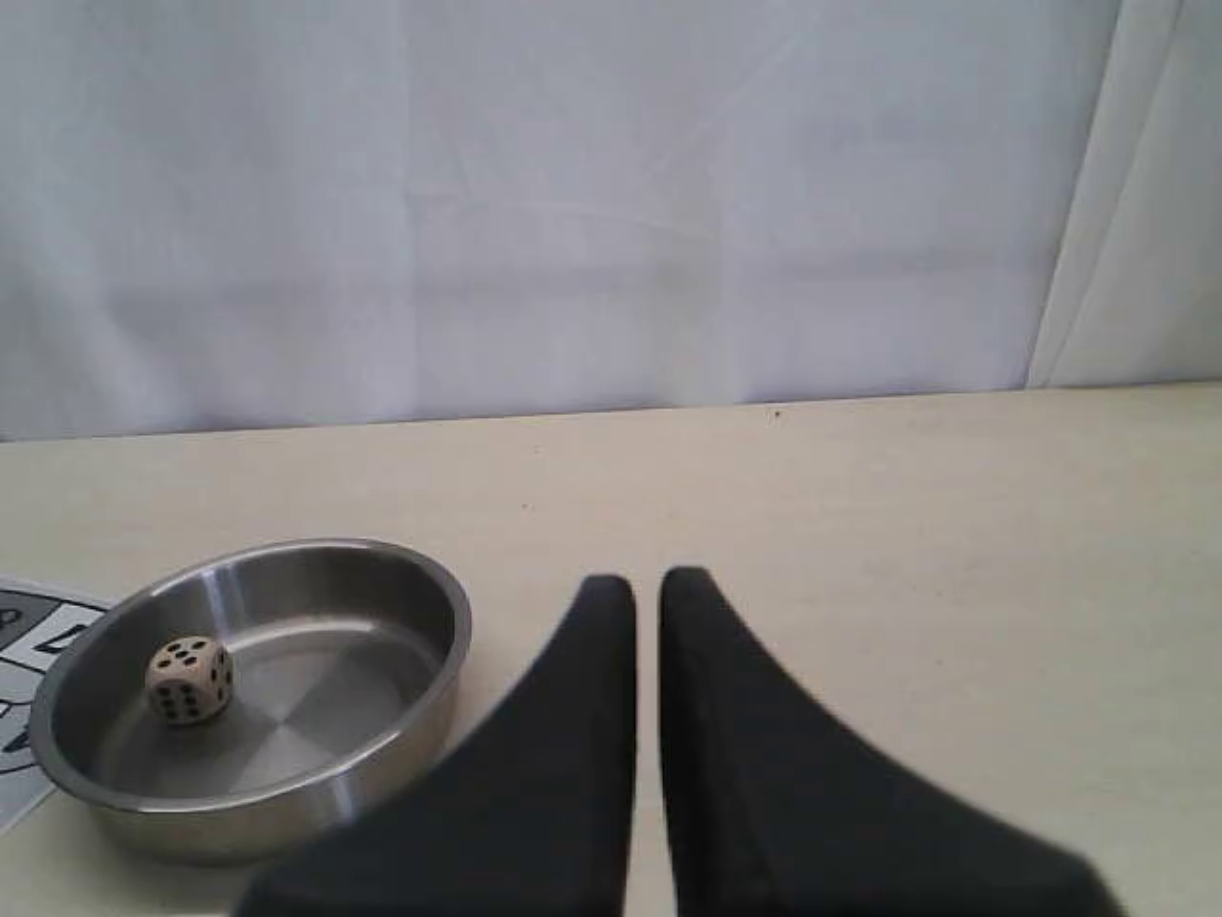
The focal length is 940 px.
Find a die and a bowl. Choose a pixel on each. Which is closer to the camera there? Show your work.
Die: at (191, 682), depth ≈ 42.4 cm
Bowl: at (249, 812), depth ≈ 33.9 cm
Comparison: 33.9 < 42.4
Closer: bowl
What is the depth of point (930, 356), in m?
0.73
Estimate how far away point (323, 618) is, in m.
0.50
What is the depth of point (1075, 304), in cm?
71.0
